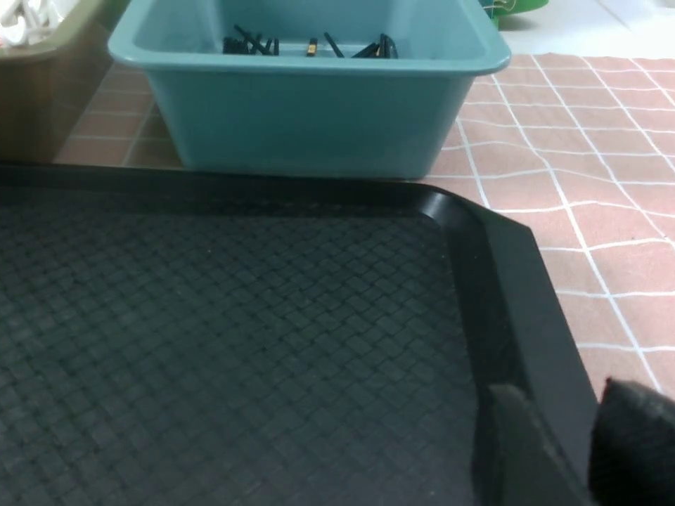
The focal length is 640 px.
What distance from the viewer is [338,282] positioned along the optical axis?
1.100ft

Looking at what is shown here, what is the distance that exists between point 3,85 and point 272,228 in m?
0.168

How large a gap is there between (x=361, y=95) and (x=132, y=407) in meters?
0.212

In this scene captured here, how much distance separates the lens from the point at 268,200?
0.392 m

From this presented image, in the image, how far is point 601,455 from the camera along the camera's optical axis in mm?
110

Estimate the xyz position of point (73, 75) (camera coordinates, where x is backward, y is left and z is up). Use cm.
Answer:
(-41.8, 17.2, 11.6)

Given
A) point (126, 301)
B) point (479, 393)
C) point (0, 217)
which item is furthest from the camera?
point (0, 217)

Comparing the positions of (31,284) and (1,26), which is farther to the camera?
(1,26)

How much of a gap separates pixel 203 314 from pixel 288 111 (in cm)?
13.7

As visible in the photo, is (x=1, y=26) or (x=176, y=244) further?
(x=1, y=26)

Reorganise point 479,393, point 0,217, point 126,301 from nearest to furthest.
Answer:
point 479,393, point 126,301, point 0,217

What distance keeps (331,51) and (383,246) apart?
0.298 metres

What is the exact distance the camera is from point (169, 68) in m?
0.343

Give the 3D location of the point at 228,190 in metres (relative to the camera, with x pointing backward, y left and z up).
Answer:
(-0.393, 0.067, 0.038)

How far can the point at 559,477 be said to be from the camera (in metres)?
0.082

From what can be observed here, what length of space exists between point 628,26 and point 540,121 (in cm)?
26.8

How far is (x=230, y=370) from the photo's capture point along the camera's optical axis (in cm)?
28.6

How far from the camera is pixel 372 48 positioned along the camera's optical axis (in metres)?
0.593

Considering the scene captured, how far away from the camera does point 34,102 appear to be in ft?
1.225

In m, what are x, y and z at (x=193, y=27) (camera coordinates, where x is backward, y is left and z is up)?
(-0.524, 0.117, 0.184)

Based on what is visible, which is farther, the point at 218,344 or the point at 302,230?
the point at 302,230

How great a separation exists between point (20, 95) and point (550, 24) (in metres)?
0.537

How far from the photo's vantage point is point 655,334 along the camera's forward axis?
1.071 ft
